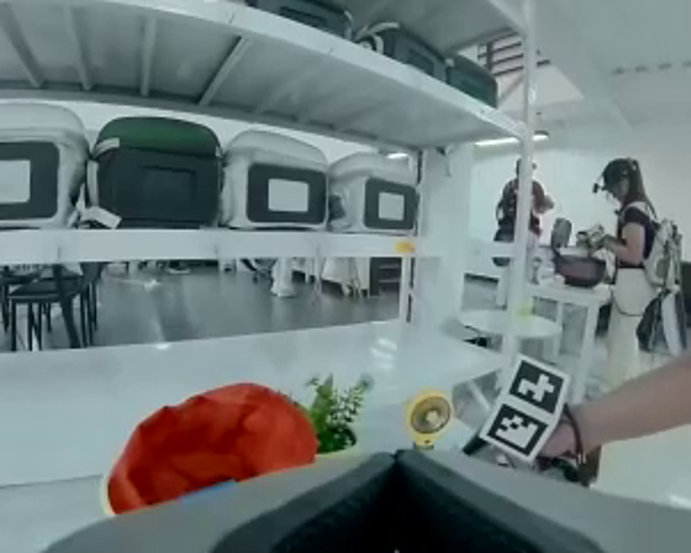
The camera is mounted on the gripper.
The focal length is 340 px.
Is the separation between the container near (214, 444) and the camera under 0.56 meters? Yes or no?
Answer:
Yes
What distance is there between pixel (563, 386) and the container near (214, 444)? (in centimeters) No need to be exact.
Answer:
38
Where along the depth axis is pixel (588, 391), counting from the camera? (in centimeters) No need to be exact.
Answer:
204
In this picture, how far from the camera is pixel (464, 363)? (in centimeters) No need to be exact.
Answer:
111
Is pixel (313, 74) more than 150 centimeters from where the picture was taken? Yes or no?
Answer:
No
